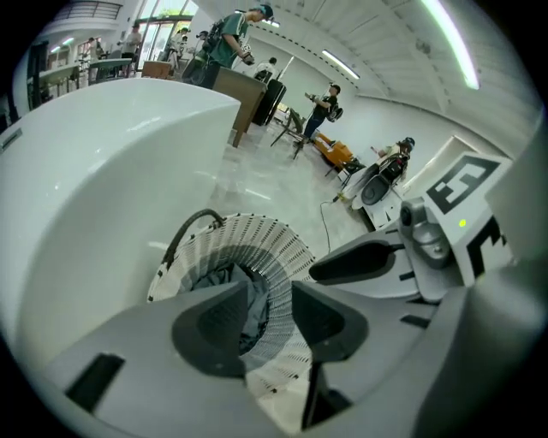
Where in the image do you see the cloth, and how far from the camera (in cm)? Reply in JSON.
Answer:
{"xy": [218, 279], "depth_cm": 40.2}

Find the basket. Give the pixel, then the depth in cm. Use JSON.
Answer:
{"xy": [257, 235], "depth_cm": 40.8}

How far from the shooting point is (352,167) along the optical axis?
2.058m

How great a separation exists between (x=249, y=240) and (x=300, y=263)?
0.179 metres

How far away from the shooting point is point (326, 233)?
3.913 ft

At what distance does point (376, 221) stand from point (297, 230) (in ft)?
5.352

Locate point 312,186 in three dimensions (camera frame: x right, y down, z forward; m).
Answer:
(0.566, -0.455, 1.708)

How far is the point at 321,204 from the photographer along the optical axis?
151.0 centimetres

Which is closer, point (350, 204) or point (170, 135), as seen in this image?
point (170, 135)

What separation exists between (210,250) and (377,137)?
158.65 inches

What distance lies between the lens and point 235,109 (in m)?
0.450

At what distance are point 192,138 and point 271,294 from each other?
553 millimetres

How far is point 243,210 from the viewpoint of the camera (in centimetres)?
86.0

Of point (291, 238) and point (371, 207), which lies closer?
point (291, 238)

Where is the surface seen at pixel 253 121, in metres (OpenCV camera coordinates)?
(-0.419, -2.166, 2.430)

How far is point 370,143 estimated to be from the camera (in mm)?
2524

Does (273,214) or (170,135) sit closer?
(170,135)

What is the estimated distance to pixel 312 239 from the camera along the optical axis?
1.035 meters

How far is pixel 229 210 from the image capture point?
802 millimetres
